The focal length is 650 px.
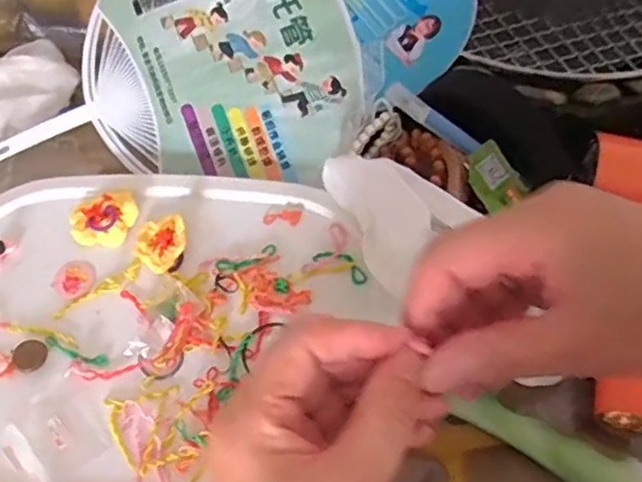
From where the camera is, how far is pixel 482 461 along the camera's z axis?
0.385 metres

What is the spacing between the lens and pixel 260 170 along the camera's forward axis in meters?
0.480

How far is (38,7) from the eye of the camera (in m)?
0.542

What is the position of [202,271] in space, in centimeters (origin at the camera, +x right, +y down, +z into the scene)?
(-7.9, 2.0, 42.5)

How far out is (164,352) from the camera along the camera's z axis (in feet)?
1.280

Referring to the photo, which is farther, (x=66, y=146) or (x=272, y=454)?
(x=66, y=146)

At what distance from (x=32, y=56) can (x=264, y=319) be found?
0.304 m

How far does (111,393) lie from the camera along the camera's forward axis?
1.239 feet

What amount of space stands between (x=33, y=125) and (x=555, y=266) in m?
0.437

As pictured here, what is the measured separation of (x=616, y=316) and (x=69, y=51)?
1.596ft

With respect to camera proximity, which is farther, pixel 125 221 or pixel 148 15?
pixel 148 15

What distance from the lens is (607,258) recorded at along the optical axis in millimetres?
221

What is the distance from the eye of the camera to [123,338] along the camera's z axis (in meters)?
0.399

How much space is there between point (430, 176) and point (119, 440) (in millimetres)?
252

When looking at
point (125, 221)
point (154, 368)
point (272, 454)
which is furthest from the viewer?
point (125, 221)

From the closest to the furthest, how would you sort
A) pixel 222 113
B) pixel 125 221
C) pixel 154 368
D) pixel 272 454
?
pixel 272 454
pixel 154 368
pixel 125 221
pixel 222 113

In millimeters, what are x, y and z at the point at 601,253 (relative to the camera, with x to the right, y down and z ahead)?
(91, 4, 222)

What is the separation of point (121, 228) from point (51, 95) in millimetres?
166

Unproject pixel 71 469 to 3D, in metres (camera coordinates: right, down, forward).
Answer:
(-0.142, 0.130, 0.352)

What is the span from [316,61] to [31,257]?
24.7 cm

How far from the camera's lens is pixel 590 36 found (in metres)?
0.480

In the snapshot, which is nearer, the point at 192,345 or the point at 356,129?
the point at 192,345

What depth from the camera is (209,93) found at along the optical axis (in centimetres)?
48.4
